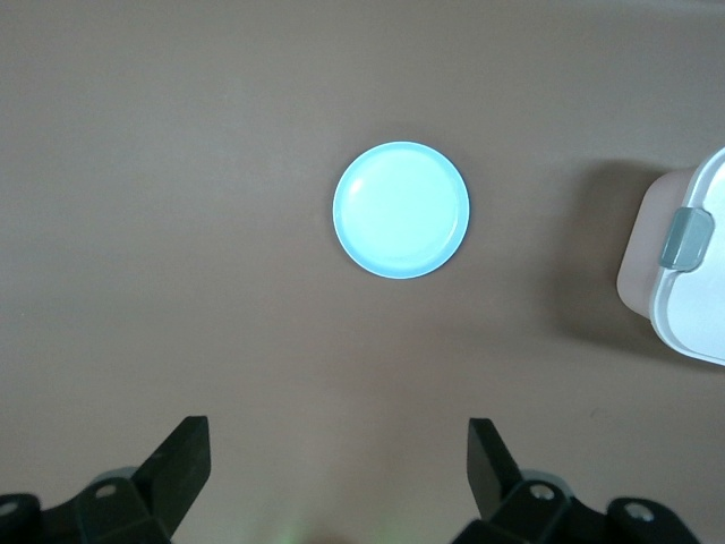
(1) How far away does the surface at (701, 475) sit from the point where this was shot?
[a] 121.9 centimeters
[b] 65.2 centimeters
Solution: [b]
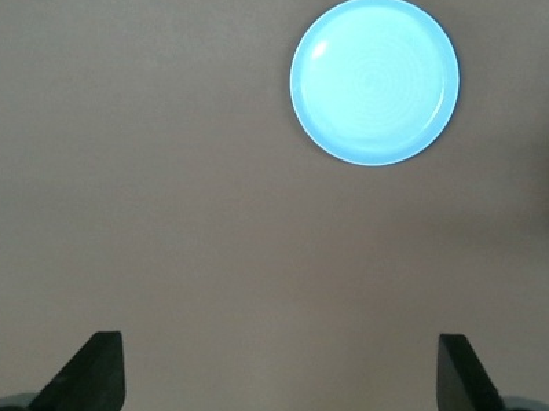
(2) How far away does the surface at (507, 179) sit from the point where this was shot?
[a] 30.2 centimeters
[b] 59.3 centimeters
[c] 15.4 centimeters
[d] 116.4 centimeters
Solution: [b]
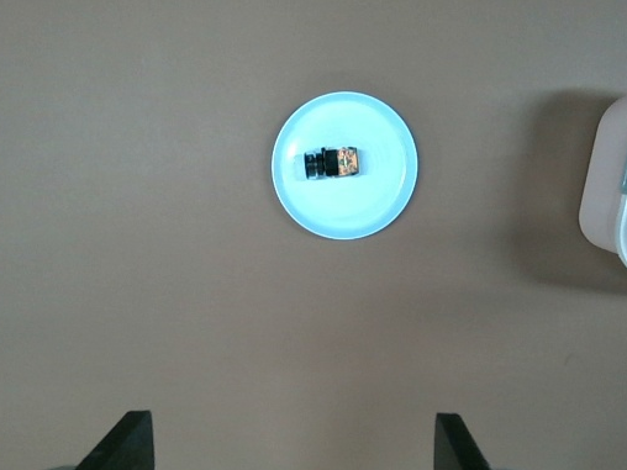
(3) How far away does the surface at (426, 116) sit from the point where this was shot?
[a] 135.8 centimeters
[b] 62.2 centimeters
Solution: [b]
